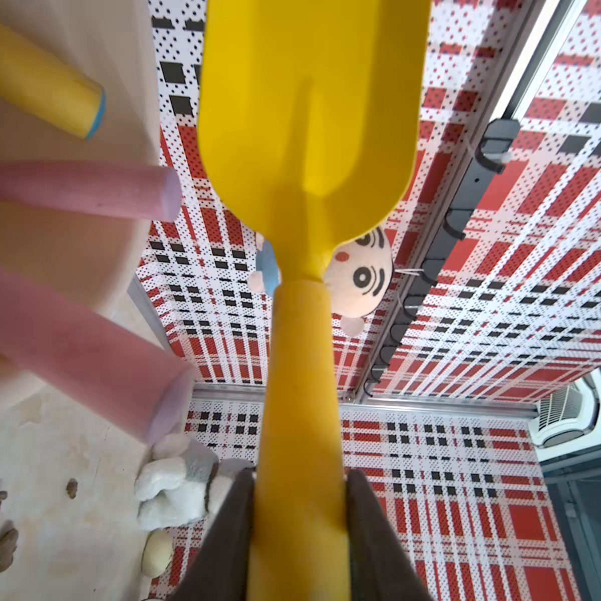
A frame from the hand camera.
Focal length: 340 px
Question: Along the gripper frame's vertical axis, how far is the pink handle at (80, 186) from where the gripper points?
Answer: Move the gripper 6.1 centimeters up.

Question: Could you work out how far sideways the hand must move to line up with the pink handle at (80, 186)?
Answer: Close to 9.8 centimeters left.

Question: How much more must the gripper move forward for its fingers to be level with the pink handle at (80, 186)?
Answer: Estimated 9.5 centimeters.

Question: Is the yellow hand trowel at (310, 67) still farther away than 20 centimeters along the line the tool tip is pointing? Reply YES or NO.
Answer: NO

